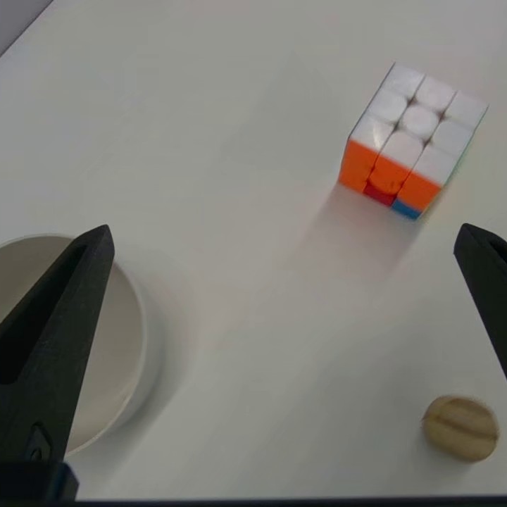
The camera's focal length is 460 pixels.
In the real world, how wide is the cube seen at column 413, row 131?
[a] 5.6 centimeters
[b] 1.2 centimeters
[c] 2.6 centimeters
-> [a]
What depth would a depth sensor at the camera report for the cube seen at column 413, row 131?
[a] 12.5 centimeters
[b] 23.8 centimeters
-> [b]
